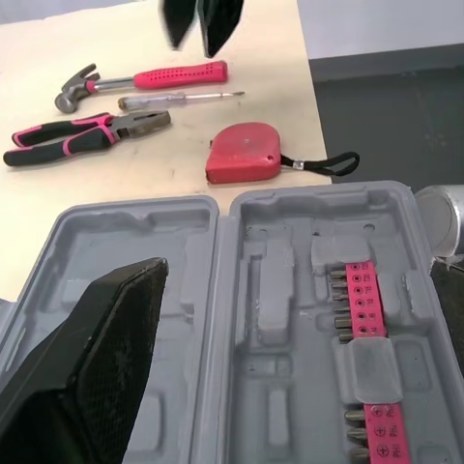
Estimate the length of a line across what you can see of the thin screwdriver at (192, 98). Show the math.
Real size ≈ 12.2 cm
Edges: (119, 105), (241, 95)
Size in pixels = √((241 - 119)² + (105 - 95)²) = 122 px
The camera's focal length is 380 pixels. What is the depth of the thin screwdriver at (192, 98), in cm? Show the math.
Depth = focal length × real size / size in pixels = 380 × 12.2 / 122 = 38.0 cm
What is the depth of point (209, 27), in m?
0.25
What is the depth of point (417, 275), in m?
0.20
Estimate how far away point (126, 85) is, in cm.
40.2
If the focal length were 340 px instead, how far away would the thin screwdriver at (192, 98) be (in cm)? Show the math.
Depth = focal length × real size / size in pixels = 340 × 12.2 / 122 = 34.0 cm
